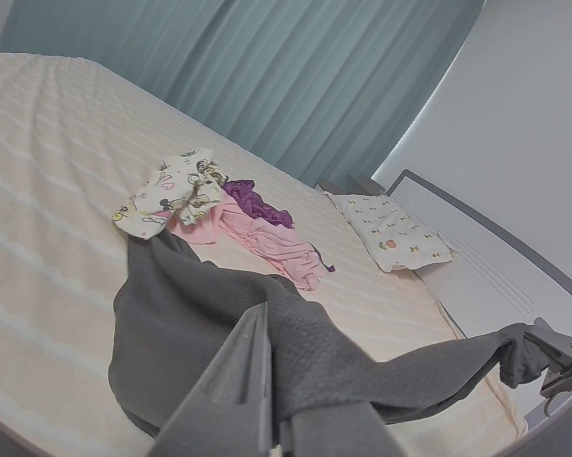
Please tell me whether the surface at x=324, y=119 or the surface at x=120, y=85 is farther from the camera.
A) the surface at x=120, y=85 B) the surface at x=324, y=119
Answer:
B
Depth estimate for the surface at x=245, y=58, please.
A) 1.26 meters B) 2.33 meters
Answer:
A
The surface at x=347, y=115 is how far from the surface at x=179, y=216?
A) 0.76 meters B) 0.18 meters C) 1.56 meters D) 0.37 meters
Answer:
C
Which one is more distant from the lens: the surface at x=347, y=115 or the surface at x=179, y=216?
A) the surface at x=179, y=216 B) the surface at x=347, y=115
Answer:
B
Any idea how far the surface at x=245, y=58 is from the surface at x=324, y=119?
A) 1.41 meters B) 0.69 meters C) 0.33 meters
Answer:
B
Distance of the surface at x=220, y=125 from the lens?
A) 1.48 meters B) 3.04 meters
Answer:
A
